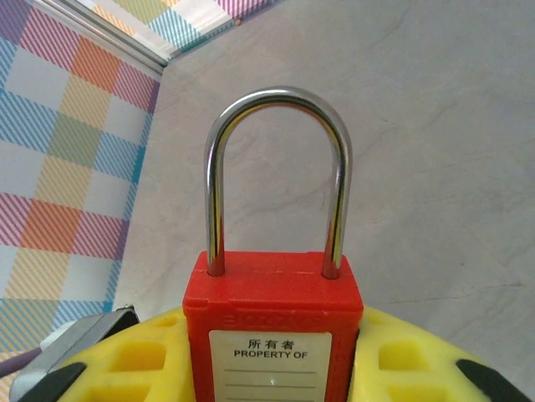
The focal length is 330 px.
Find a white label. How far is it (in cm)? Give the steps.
Location: (259, 366)
Edge pixels: (212, 366), (328, 366)
Apparent size = 328 - 212 = 116 px
True size: about 2.7 cm
Distance = focal length * true size / apparent size = 330 * 2.7 / 116 = 7.7 cm
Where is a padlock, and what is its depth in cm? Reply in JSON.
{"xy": [273, 317], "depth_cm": 7.1}
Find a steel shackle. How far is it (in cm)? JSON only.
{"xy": [302, 100], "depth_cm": 6.6}
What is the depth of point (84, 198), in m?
0.66
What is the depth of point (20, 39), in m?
0.59
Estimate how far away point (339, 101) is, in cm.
40.9
